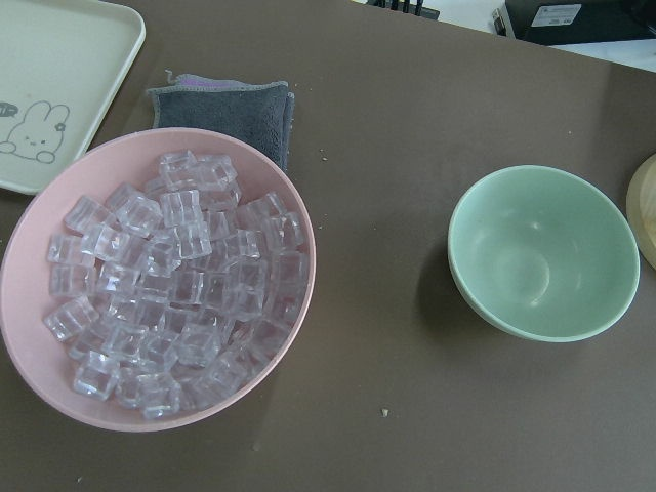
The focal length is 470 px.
Q1. which one closer to camera, the spot at pixel (522, 101) or the spot at pixel (597, 381)? Return JSON.
A1. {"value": "spot at pixel (597, 381)"}

Q2. Could you estimate how far the spot at pixel (87, 106) is from the camera (cm)? Return JSON.
A2. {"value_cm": 45.5}

Q3. From where this photo was taken, how far away is the spot at pixel (233, 460) (cm)? Return JSON.
A3. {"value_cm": 34.4}

Q4. How far does the camera sit from the spot at pixel (556, 172) (cm)? Return JSON.
A4. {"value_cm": 36.1}

Q5. Where along the depth axis is the spot at pixel (374, 155), counting from the camera (cm)? Return JSON.
A5. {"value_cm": 43.4}

Q6. Tell me the distance between the camera and the spot at pixel (428, 470). Answer in cm. Return JSON.
A6. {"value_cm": 34.0}

